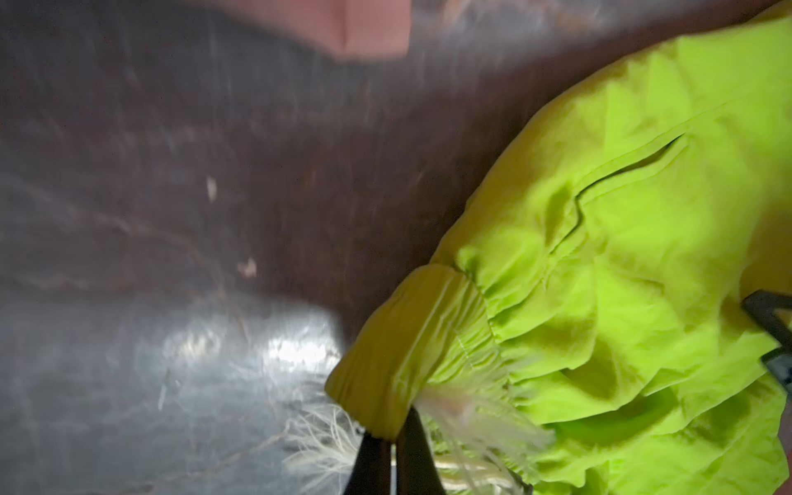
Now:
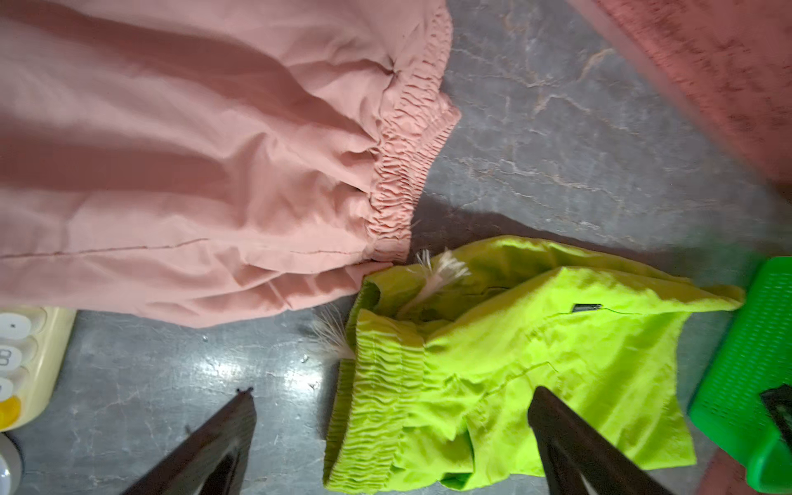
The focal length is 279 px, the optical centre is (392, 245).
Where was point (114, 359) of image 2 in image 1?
out of view
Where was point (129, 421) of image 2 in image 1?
out of view
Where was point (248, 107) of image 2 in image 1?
out of view
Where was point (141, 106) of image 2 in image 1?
out of view
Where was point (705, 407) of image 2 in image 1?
out of view
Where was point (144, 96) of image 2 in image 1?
out of view
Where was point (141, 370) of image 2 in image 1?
out of view
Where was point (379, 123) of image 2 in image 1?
out of view
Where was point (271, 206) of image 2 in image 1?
out of view
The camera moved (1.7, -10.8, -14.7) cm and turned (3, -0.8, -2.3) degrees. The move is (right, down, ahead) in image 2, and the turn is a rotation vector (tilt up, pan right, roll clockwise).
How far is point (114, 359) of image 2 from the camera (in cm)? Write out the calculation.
Same point in image 1: out of view, so can't triangulate
Depth: about 19.9 cm
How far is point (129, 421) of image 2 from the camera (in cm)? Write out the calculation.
Same point in image 1: out of view, so can't triangulate
Depth: about 21.0 cm
